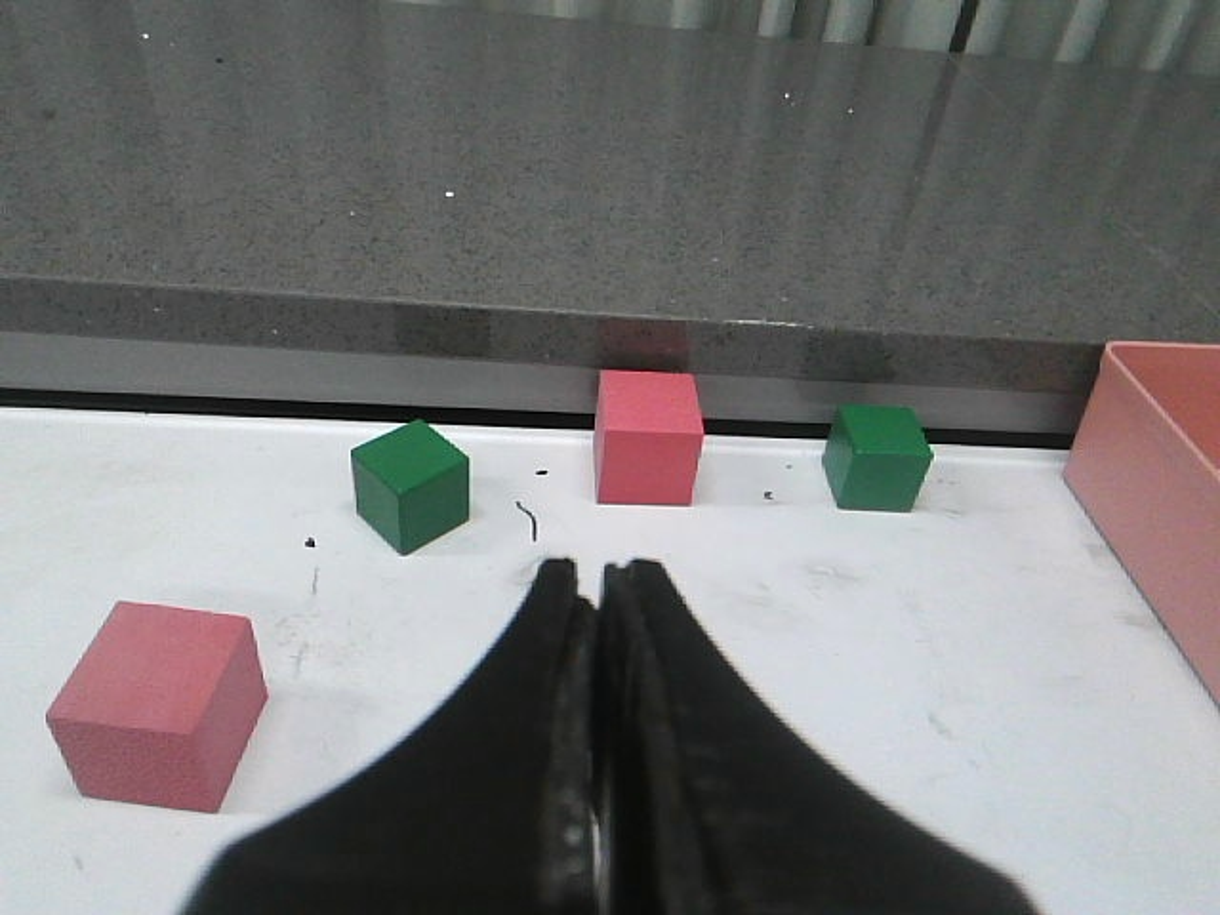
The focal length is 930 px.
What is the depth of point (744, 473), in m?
0.611
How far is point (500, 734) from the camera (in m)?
0.076
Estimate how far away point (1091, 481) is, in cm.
60.0
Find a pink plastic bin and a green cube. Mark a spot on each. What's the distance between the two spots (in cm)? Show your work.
Pink plastic bin: pixel (1140, 471), depth ≈ 55.2 cm
Green cube: pixel (412, 477), depth ≈ 50.9 cm
Difference in the image plane ≈ 41.8 cm
Depth difference = 55.2 - 50.9 = 4.3 cm
Total distance = √(difference in the image plane² + depth difference²) = √(41.8² + 4.3²) = 42.0 cm
